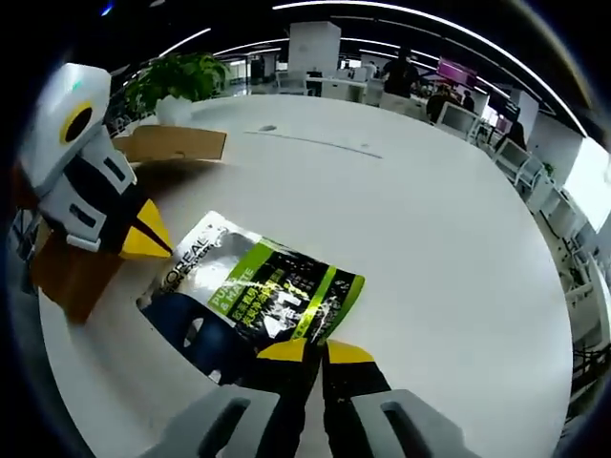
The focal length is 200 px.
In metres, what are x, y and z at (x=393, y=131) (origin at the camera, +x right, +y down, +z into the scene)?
(0.213, -0.306, 0.447)

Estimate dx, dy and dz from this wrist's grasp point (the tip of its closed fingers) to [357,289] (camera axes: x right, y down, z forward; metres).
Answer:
(0.021, -0.022, 0.019)

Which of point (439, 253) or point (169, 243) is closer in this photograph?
point (169, 243)

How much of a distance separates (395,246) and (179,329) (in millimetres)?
197

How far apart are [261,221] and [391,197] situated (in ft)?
0.513

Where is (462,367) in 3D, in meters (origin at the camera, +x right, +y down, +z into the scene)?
(0.114, 0.094, 0.102)

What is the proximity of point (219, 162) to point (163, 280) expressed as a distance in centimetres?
21.2

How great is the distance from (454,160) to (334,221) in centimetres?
41.5

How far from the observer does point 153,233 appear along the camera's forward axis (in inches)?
4.88

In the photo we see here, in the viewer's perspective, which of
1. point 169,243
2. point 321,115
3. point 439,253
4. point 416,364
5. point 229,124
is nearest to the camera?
point 416,364

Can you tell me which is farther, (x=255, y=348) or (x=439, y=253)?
(x=439, y=253)

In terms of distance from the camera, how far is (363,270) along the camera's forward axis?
0.525 feet

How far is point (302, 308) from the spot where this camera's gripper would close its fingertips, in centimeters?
2.4

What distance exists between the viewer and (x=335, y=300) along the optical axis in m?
0.141

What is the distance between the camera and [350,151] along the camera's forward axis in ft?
1.035

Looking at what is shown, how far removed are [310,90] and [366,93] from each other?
88.9 cm

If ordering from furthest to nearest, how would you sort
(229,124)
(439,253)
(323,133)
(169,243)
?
(229,124) → (323,133) → (439,253) → (169,243)

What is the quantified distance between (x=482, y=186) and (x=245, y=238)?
0.457 metres

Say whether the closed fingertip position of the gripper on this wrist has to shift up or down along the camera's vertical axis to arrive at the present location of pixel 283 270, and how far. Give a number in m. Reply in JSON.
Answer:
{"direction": "up", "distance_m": 0.036}

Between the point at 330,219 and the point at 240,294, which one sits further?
the point at 330,219

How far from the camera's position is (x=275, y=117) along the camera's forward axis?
1.491 ft

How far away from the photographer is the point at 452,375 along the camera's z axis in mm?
100

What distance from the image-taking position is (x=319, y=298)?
14.1 centimetres

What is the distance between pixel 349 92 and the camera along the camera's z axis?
7.463 ft

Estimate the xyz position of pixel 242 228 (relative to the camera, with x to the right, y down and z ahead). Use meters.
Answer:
(-0.068, -0.016, 0.182)

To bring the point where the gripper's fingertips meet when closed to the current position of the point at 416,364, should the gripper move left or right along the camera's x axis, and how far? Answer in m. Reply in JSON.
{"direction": "right", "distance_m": 0.060}

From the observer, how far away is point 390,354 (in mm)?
115
